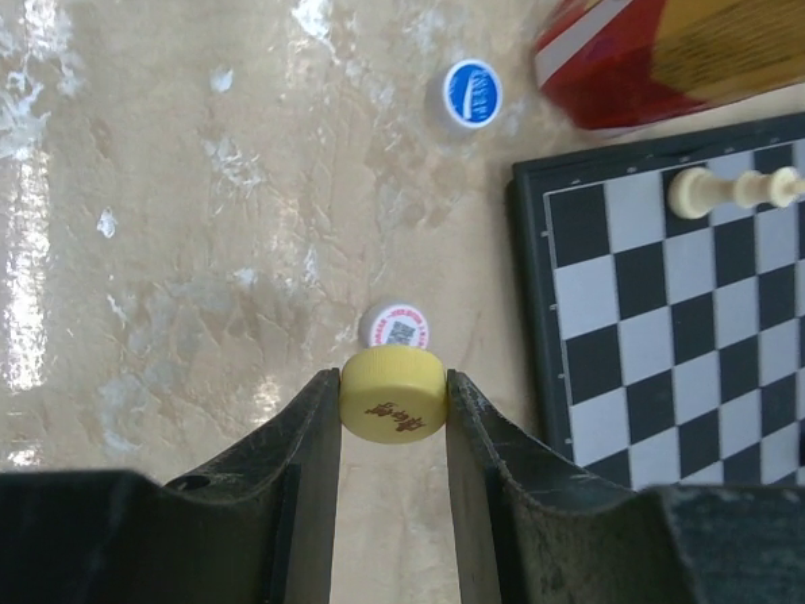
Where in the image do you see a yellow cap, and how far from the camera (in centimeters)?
[392, 400], 13.3 cm
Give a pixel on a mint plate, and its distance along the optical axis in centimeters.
I can't see the mint plate here.
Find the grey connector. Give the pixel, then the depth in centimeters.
I'd need a view that shows the grey connector, and this one doesn't.
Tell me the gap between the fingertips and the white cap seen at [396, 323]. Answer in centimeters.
8.8 cm, roughly.
